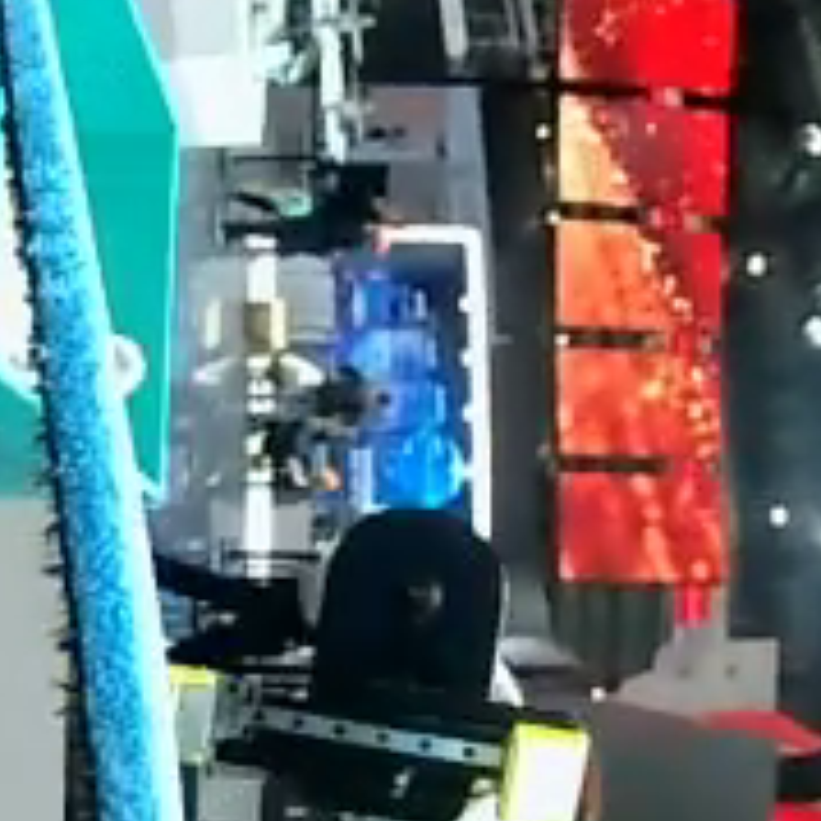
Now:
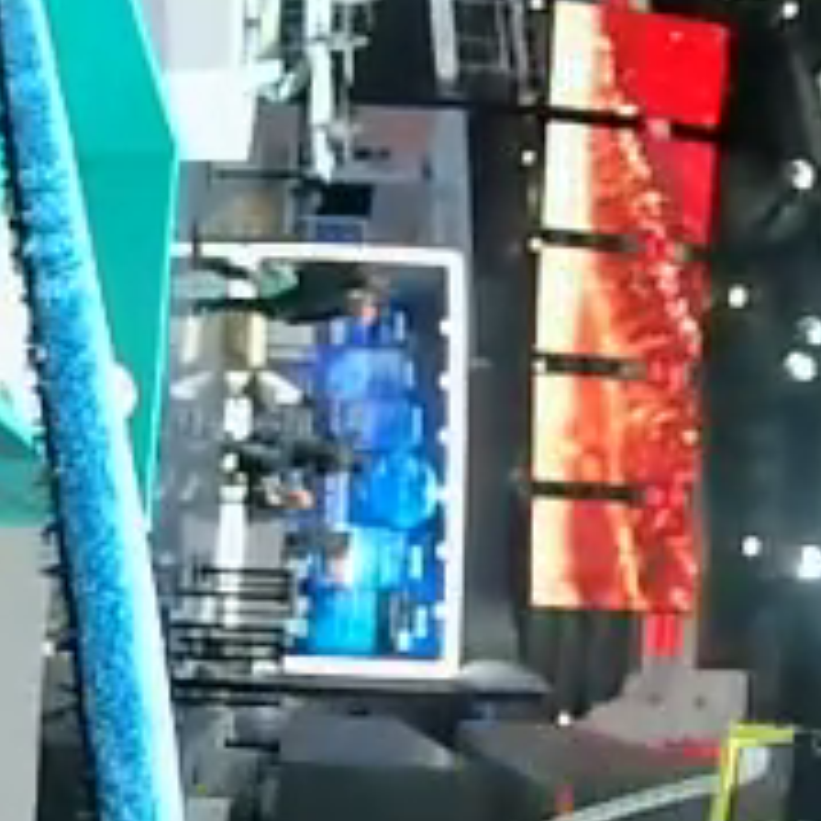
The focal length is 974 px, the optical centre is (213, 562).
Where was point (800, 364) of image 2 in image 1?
[820, 330]
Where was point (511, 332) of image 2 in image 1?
[531, 307]
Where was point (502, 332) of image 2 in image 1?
[522, 308]
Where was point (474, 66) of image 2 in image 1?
[483, 42]
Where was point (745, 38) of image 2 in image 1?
[752, 4]
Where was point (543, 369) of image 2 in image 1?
[564, 343]
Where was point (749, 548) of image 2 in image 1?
[777, 516]
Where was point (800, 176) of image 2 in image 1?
[813, 142]
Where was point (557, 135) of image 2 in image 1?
[569, 108]
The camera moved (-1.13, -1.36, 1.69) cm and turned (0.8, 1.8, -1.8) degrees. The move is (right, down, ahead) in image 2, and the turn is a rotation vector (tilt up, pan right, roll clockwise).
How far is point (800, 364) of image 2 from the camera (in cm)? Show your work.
Match in image 1: (820, 330)
Lens distortion: too large to triangulate
Estimated depth ~ 507.9 cm
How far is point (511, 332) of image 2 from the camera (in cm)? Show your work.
Match in image 1: (531, 307)
Lens distortion: too large to triangulate
Estimated depth ~ 572.1 cm
